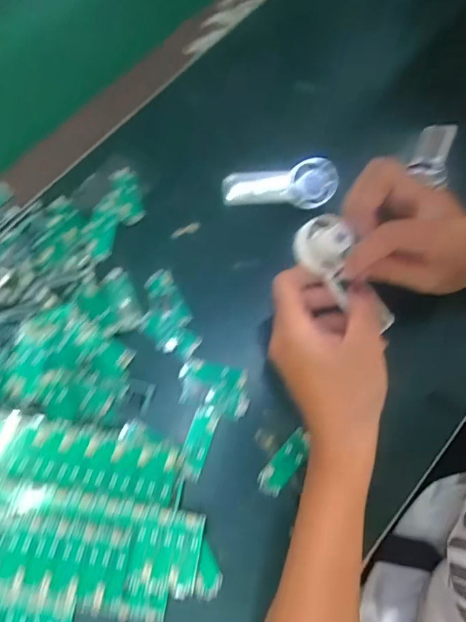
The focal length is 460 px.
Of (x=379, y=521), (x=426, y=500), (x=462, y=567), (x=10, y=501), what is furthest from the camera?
(x=426, y=500)

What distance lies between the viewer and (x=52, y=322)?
357mm

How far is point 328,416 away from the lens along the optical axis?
0.973 ft

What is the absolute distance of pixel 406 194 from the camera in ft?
0.93

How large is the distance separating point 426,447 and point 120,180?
0.35m

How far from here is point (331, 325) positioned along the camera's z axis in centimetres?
33.6

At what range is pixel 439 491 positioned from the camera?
1.331ft

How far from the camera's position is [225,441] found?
0.35 m

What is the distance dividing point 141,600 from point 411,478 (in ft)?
0.75

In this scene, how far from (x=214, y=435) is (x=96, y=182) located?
25.1 centimetres

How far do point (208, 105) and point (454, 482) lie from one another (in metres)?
0.41

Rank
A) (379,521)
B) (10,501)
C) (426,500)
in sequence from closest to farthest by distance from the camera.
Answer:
(10,501) < (379,521) < (426,500)

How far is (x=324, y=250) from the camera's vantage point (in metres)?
0.30

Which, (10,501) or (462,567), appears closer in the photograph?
(462,567)

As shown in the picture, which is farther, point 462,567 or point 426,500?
point 426,500

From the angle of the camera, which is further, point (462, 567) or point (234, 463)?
point (234, 463)

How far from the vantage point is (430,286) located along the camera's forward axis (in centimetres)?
31.0

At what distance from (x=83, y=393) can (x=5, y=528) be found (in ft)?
0.34

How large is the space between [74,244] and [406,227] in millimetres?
264

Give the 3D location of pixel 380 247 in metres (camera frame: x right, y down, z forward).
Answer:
(0.091, -0.039, 0.280)

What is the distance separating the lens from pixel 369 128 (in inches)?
21.39

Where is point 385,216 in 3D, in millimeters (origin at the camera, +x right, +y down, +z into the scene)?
(96, -59, 287)

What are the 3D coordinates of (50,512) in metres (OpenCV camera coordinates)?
(-0.127, 0.141, 0.320)
